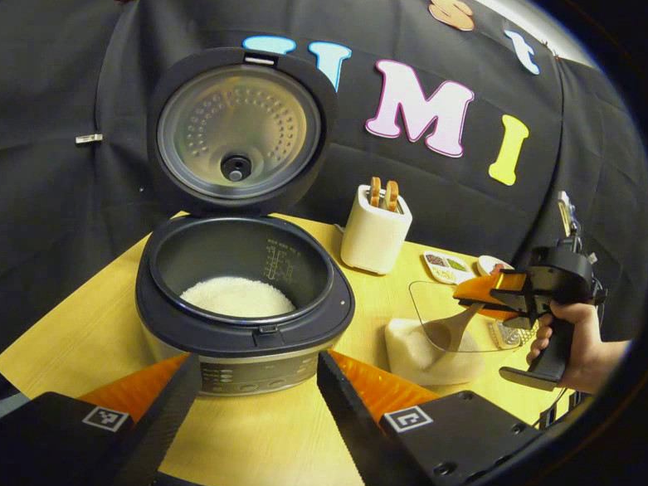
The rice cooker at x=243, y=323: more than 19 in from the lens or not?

nope

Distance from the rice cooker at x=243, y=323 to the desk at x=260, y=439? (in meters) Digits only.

0.175

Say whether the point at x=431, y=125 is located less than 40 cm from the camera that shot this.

nope

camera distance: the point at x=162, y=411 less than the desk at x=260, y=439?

yep

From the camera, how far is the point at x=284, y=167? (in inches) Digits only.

14.2

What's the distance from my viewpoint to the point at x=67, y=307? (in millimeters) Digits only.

262

